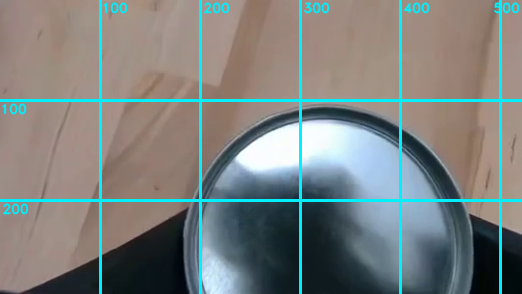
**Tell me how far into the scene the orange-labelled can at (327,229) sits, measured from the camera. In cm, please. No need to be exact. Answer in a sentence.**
In camera coordinates, the orange-labelled can at (327,229) has a depth of 8 cm.

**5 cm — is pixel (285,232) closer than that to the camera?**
no

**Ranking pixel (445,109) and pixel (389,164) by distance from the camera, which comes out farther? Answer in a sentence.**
Comparing pixel (445,109) with pixel (389,164), the object at greater depth is pixel (445,109).

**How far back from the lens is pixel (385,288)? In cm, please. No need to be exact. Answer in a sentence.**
From where the picture was taken, pixel (385,288) is about 8 cm away.

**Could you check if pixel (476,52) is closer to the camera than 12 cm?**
no

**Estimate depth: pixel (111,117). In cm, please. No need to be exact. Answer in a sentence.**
From the lens, pixel (111,117) is about 20 cm away.

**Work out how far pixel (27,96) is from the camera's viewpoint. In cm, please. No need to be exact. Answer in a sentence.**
From the viewpoint of this photo, pixel (27,96) is 20 cm away.

